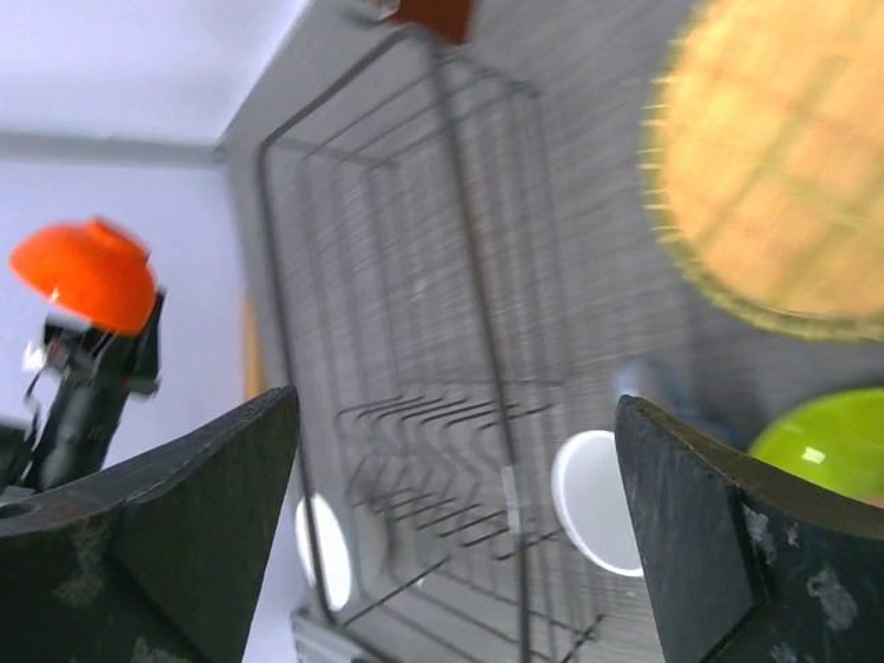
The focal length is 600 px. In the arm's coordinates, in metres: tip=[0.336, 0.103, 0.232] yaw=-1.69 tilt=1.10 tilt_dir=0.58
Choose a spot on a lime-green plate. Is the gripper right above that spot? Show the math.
Lime-green plate: pixel (873, 441)
Spot straight below the gripper: (798, 336)
Gap right in the picture ≈ 0.030 m
Gap up in the picture ≈ -0.045 m
Picture right, in the arm's axes = (cos(yaw), sin(yaw)) = (cos(-1.69), sin(-1.69)) = (-0.119, -0.993)
Picture up, in the arm's axes = (-sin(yaw), cos(yaw)) = (0.993, -0.119)
Move = gap right × picture right + gap up × picture up = 0.030 × (-0.119, -0.993) + (-0.045) × (0.993, -0.119) = (-0.048, -0.024) m
Target = tip + move = (0.336, 0.103) + (-0.048, -0.024) = (0.288, 0.079) m
Distance to move = √((-0.048)² + (-0.024)²) = 0.054 m
Lined up (within 0.02 m)? 0.054 ≥ 0.02, so no
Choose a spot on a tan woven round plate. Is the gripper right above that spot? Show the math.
Tan woven round plate: pixel (846, 148)
Spot straight below the gripper: (798, 336)
Gap right in the picture ≈ 0.009 m
Gap up in the picture ≈ 0.082 m
Picture right, in the arm's axes = (cos(yaw), sin(yaw)) = (cos(-1.69), sin(-1.69)) = (-0.119, -0.993)
Picture up, in the arm's axes = (-sin(yaw), cos(yaw)) = (0.993, -0.119)
Move = gap right × picture right + gap up × picture up = 0.009 × (-0.119, -0.993) + 0.082 × (0.993, -0.119) = (0.080, -0.019) m
Target = tip + move = (0.336, 0.103) + (0.080, -0.019) = (0.416, 0.084) m
Distance to move = √(0.080² + (-0.019)²) = 0.082 m
Lined up (within 0.02 m)? 0.082 ≥ 0.02, so no
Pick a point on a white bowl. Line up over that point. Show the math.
White bowl: pixel (584, 470)
Spot straight below the gripper: (798, 336)
Gap right in the picture ≈ -0.070 m
Gap up in the picture ≈ -0.070 m
Picture right, in the arm's axes = (cos(yaw), sin(yaw)) = (cos(-1.69), sin(-1.69)) = (-0.119, -0.993)
Picture up, in the arm's axes = (-sin(yaw), cos(yaw)) = (0.993, -0.119)
Move = gap right × picture right + gap up × picture up = -0.070 × (-0.119, -0.993) + (-0.070) × (0.993, -0.119) = (-0.061, 0.078) m
Target = tip + move = (0.336, 0.103) + (-0.061, 0.078) = (0.275, 0.181) m
Distance to move = √((-0.061)² + 0.078²) = 0.099 m
Lined up before the move (within 0.02 m)? 0.099 ≥ 0.02, so no
